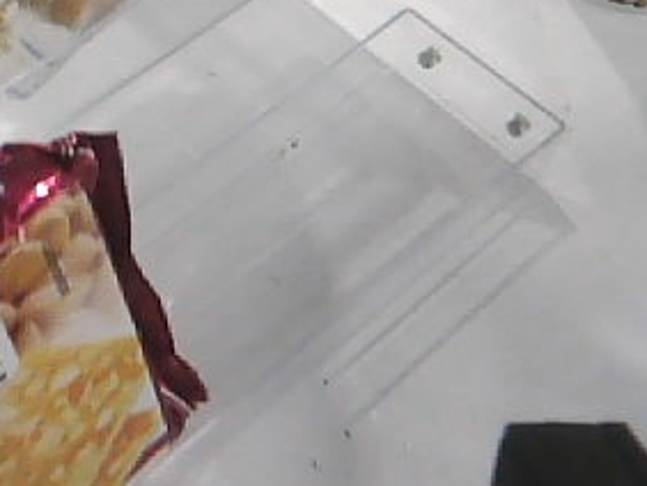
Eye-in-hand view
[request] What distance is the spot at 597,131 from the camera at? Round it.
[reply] Somewhere near 18 inches.
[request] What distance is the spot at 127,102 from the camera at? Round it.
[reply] Somewhere near 18 inches.
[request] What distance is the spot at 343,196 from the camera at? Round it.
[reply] Somewhere near 17 inches.
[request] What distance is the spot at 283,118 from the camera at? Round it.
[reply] Somewhere near 18 inches.
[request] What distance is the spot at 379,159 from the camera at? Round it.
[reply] Somewhere near 18 inches.
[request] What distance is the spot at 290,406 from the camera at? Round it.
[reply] Somewhere near 15 inches.
